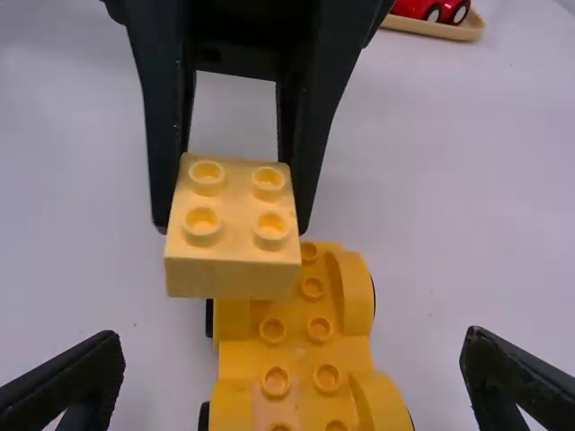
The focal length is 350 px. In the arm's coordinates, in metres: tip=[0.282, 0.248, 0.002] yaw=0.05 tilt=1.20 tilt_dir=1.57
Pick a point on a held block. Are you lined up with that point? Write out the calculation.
Held block: at (232, 229)
Where the gripper would land, going straight down: (283, 370)
Error right in the picture ~ -0.018 m
Error up in the picture ~ 0.019 m
Picture right, in the arm's axes = (cos(yaw), sin(yaw)) = (cos(0.05), sin(0.05)) = (0.999, 0.050)
Picture up, in the arm's axes = (-sin(yaw), cos(yaw)) = (-0.050, 0.999)
Move = error right * picture right + error up * picture up = -0.018 * (0.999, 0.050) + 0.019 * (-0.050, 0.999) = (-0.019, 0.018) m
Target = tip + move = (0.282, 0.248) + (-0.019, 0.018) = (0.263, 0.266) m
Length of the move = sqrt((-0.019)**2 + 0.018**2) = 0.026 m
Lined up (within 0.02 m)? 0.026 >= 0.02, so no
